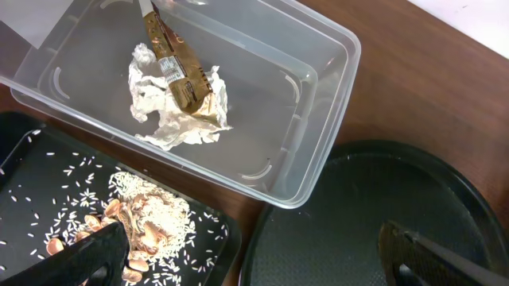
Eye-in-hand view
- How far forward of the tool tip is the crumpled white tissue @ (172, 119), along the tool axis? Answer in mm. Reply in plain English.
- About 179 mm, forward only.
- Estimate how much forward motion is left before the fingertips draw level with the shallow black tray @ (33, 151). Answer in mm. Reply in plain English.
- Approx. 172 mm.
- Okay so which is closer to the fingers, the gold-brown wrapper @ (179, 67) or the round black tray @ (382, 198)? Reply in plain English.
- The gold-brown wrapper is nearest.
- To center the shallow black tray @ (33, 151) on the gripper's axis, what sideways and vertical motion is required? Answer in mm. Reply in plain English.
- To line the gripper up with the shallow black tray @ (33, 151) in its own frame, it should move 239 mm to the left and 56 mm down.
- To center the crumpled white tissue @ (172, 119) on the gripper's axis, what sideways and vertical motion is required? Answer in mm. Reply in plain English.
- Go 85 mm to the left and 23 mm down.
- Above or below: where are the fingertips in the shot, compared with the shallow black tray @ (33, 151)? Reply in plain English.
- In the shot, the fingertips are below the shallow black tray @ (33, 151).
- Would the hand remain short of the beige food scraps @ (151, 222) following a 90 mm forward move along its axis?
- Yes.
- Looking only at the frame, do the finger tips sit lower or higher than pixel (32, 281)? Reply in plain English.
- The finger tips are higher in the frame.
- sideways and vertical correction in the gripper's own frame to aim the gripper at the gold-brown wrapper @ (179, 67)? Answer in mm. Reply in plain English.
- In the gripper frame, pointing the fingers straight at the gold-brown wrapper @ (179, 67) calls for a shift of 81 mm to the left and 24 mm up.
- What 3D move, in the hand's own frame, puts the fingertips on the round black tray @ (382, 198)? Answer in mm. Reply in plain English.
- The fingertips will meet the round black tray @ (382, 198) after a gripper-frame move of 169 mm to the right, 143 mm down and 204 mm forward.
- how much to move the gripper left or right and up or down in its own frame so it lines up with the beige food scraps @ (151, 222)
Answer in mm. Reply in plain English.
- To center the beige food scraps @ (151, 222) on the tool axis, the gripper moves 111 mm to the left and 126 mm down.
